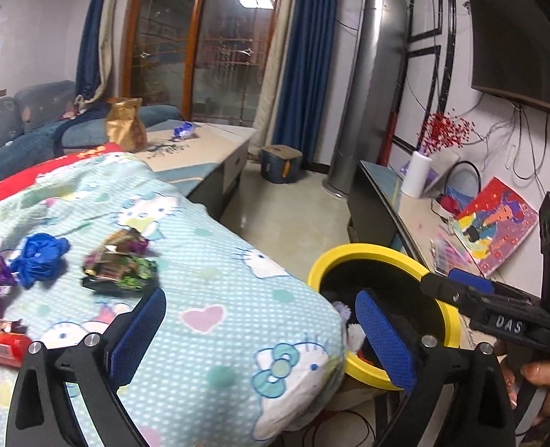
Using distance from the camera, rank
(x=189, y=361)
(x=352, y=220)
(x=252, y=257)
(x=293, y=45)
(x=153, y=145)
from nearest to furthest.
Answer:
(x=189, y=361), (x=252, y=257), (x=153, y=145), (x=352, y=220), (x=293, y=45)

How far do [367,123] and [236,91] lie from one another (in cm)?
133.2

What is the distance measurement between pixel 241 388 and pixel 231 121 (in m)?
2.46

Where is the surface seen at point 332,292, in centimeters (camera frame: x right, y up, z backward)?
(10.8, -12.8, -42.4)

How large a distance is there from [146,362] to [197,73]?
2.57 meters

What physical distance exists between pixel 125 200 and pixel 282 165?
5.020ft

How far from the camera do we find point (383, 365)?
0.249ft

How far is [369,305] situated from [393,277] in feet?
1.20

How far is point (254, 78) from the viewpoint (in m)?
2.01

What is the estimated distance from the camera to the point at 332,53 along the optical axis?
159.9cm

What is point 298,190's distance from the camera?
178.6 centimetres

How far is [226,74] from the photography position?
2.00 metres

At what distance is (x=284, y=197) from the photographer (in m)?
1.66

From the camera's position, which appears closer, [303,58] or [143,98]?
[303,58]

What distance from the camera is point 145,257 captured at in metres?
0.22

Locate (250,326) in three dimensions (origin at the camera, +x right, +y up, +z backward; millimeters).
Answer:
(-19, -84, -180)

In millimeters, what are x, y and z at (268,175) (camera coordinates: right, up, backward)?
(-52, 373, -1825)

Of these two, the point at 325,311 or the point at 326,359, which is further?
the point at 325,311

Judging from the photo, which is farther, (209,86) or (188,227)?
(209,86)

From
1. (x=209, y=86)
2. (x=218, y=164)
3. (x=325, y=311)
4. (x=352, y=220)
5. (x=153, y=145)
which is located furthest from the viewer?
(x=209, y=86)

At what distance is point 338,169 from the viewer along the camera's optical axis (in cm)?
177.8

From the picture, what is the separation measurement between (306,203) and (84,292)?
154.0 centimetres

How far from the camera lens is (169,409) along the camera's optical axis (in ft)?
0.36
